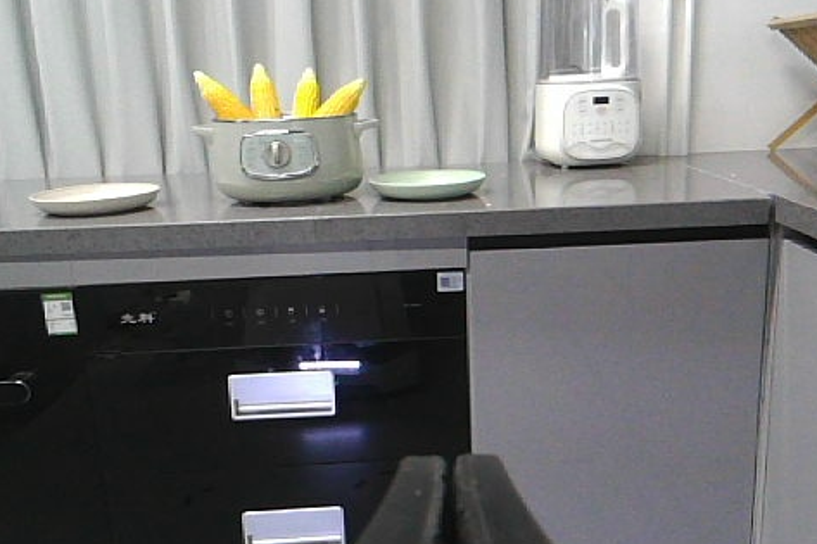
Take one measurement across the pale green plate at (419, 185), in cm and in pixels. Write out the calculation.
True size ≈ 18.5 cm
Endpoints: (370, 187), (482, 183)
Size in pixels = sqrt((482 - 370)^2 + (187 - 183)^2) = 112 px
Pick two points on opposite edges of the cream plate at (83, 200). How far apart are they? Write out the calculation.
True size ≈ 18.9 cm
Endpoints: (30, 200), (154, 200)
Size in pixels = 154 - 30 = 124 px
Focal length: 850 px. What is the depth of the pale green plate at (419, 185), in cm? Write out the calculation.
Depth = focal length * true size / size in pixels = 850 * 18.5 / 112 = 140.4 cm
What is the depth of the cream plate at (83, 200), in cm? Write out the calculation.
Depth = focal length * true size / size in pixels = 850 * 18.9 / 124 = 129.6 cm
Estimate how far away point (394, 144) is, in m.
1.889
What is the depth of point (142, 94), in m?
1.824
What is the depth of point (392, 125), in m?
1.878
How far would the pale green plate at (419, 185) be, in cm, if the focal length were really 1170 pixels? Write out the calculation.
Depth = focal length * true size / size in pixels = 1170 * 18.5 / 112 = 193.3 cm
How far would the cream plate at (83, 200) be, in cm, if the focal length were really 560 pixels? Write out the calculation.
Depth = focal length * true size / size in pixels = 560 * 18.9 / 124 = 85.4 cm
